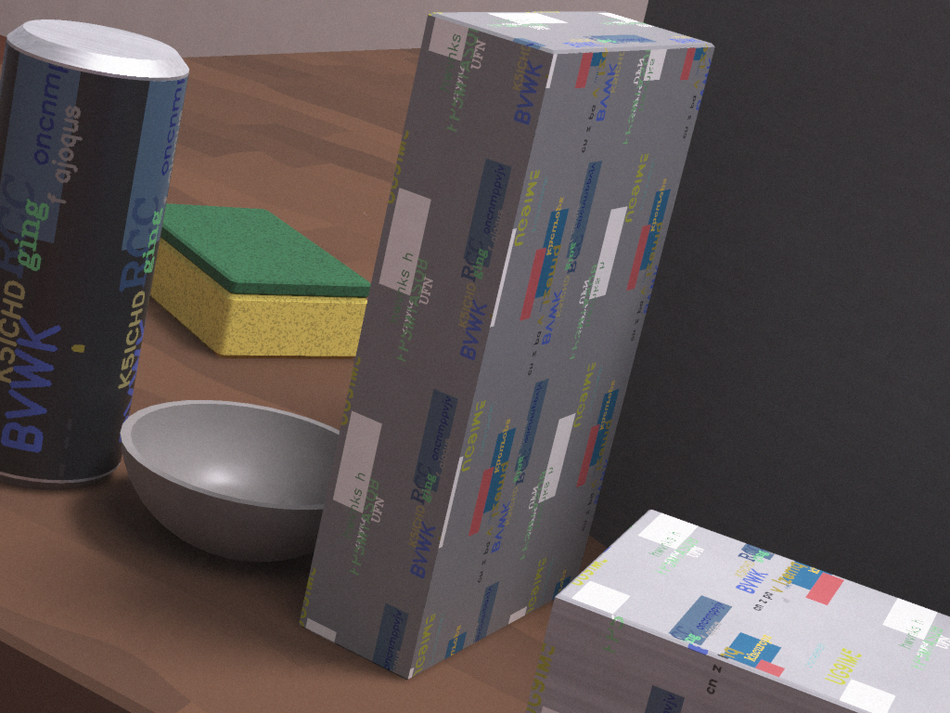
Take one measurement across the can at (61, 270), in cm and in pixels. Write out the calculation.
True size ≈ 13.9 cm
Edges: (25, 487), (102, 26)
Size in the image = √((102 - 25)² + (487 - 26)²) = 467 px
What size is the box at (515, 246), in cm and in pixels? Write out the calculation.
True size ≈ 18.8 cm
Edges: (404, 677), (576, 11)
Size in the image = √((576 - 404)² + (677 - 11)²) = 688 px
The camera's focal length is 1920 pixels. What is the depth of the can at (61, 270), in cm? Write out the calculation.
Depth = focal length · true size / size in the image = 1920 · 13.9 / 467 = 57.1 cm
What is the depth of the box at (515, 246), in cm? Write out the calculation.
Depth = focal length · true size / size in the image = 1920 · 18.8 / 688 = 52.5 cm
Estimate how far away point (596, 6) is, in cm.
410.9
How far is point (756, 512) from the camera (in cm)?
57.9
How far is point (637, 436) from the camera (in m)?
0.62
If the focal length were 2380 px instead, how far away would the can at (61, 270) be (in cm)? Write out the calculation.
Depth = focal length · true size / size in the image = 2380 · 13.9 / 467 = 70.8 cm
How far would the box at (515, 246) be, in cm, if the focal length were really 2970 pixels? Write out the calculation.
Depth = focal length · true size / size in the image = 2970 · 18.8 / 688 = 81.2 cm
